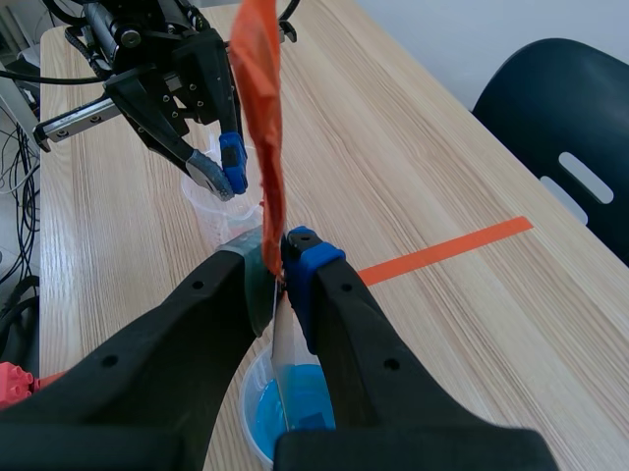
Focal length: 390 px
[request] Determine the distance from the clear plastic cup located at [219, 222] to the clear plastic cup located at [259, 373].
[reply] Straight line: 19.9 cm.
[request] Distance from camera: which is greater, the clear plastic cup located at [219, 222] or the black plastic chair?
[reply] The black plastic chair lies farther out.
